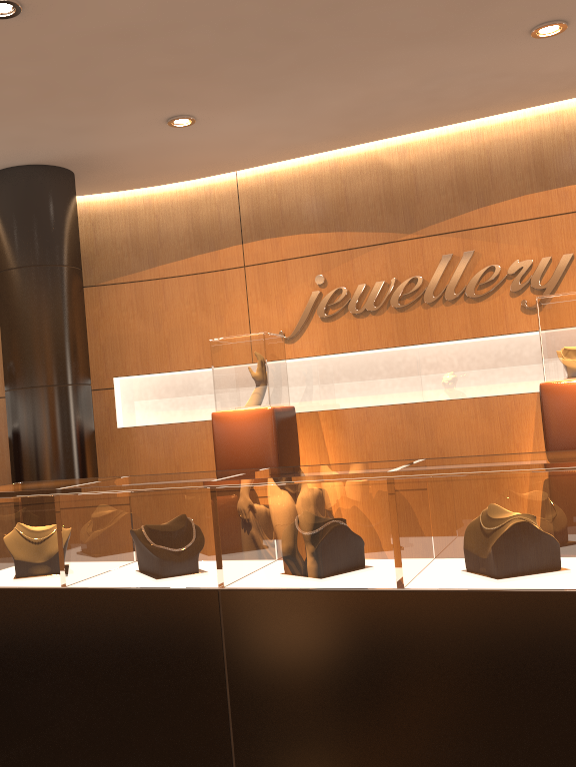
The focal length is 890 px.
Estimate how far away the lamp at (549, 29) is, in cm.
457.7
